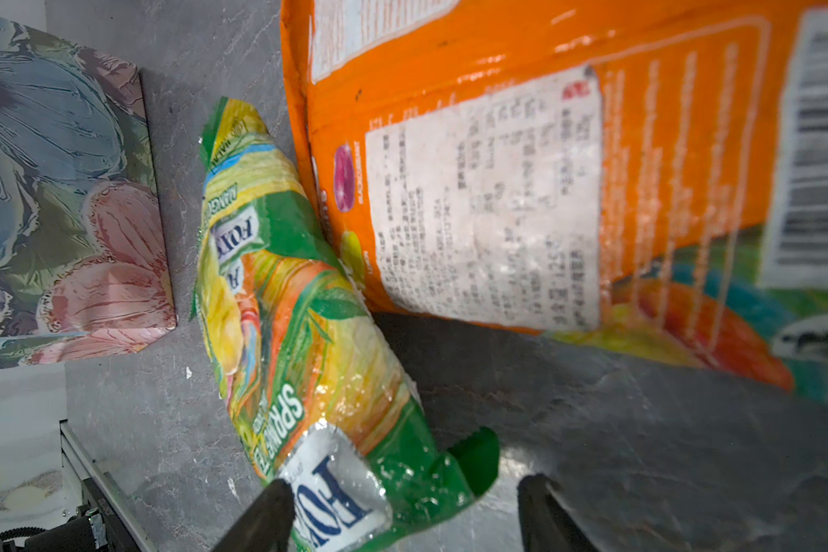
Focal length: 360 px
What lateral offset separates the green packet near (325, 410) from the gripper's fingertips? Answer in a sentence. The lateral shift required before the jaws line up with the green packet is 2.0 cm to the left.
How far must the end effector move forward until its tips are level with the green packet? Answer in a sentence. Counting only the direction the gripper points, the green packet is ahead of the jaw tips by 1.4 cm.
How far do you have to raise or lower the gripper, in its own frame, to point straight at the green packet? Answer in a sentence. To line the gripper up with the green packet in its own frame, it must move 1.6 cm up.
